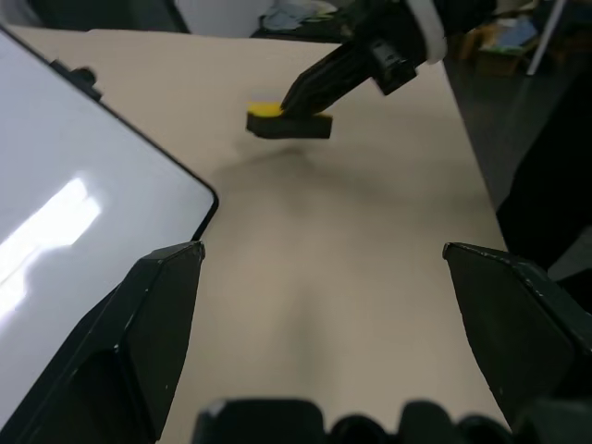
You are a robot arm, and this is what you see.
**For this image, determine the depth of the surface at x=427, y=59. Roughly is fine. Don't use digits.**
Twenty-three centimetres

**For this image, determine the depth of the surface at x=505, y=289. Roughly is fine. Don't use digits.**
Seven centimetres

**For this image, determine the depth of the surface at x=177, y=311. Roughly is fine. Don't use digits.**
Eight centimetres

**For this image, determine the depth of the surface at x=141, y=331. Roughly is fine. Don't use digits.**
Six centimetres

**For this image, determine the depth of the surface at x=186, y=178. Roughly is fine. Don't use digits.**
Twenty-six centimetres

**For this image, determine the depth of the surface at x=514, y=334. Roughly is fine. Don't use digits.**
Seven centimetres

